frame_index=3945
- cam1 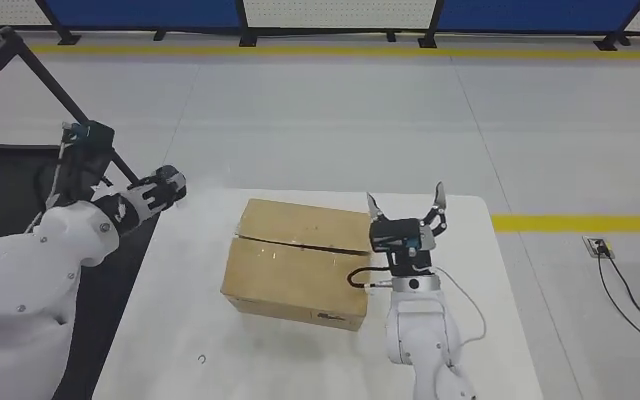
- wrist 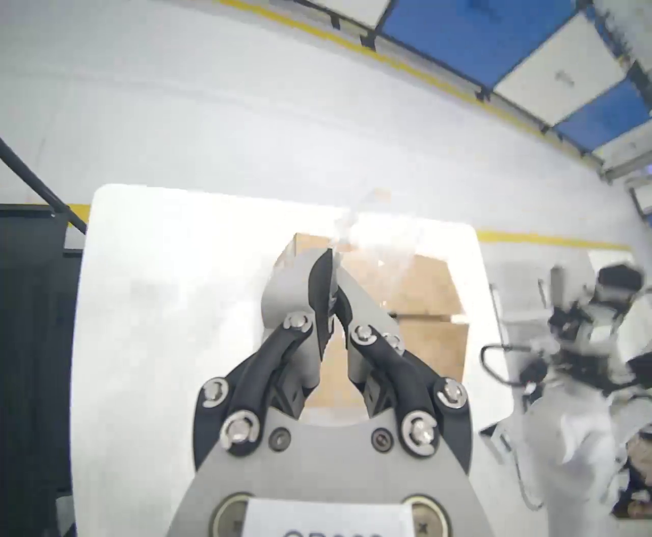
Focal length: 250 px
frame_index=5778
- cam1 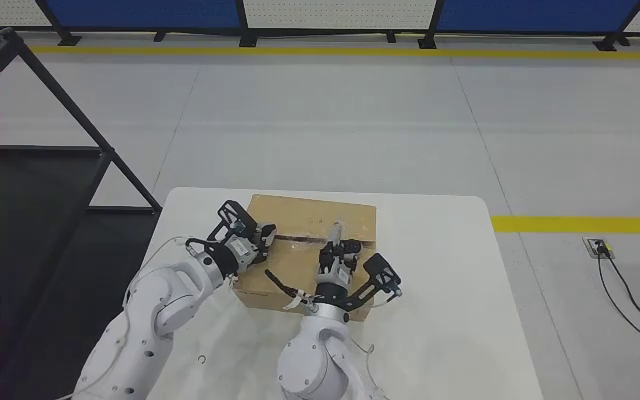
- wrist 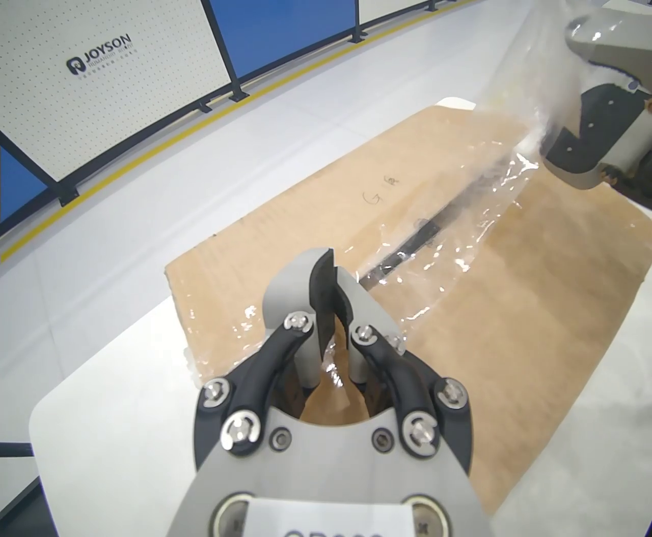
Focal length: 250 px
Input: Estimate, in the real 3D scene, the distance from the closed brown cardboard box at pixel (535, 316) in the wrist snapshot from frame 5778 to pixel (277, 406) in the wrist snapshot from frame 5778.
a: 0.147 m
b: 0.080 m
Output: a
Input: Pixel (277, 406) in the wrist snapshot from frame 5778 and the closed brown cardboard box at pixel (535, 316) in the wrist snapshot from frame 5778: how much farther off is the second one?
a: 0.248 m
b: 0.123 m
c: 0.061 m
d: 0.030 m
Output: c
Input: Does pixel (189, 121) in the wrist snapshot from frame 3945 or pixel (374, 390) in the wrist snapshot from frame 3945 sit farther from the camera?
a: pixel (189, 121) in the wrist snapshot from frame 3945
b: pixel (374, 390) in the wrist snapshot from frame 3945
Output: a
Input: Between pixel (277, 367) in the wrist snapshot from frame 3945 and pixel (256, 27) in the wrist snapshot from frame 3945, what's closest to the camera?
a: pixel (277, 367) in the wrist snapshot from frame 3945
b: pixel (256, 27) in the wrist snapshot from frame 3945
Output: a
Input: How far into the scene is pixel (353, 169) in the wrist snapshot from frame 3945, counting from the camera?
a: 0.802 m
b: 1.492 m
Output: b
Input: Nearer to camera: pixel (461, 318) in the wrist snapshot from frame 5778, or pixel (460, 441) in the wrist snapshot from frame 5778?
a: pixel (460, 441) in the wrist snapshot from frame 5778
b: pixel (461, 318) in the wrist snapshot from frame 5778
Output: a
